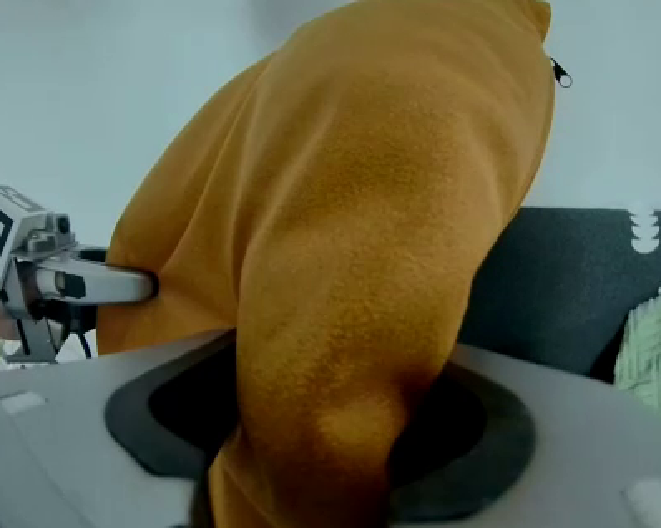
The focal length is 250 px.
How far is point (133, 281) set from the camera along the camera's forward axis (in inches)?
7.17

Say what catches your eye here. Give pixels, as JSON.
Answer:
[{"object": "orange pillow", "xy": [356, 308]}]

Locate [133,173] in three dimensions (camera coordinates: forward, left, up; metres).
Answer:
(1.113, 1.112, 0.465)

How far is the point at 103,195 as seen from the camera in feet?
3.36

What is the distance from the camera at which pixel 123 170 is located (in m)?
1.07

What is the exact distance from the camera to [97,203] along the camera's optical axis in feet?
3.31

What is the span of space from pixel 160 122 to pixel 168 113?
0.333 feet

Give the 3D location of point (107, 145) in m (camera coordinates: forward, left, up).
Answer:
(0.973, 1.228, 0.592)

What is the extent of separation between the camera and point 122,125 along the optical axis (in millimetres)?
920

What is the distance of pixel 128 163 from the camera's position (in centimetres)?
108.1

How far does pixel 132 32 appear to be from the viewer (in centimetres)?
51.8

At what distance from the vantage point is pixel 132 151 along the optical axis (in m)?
1.05
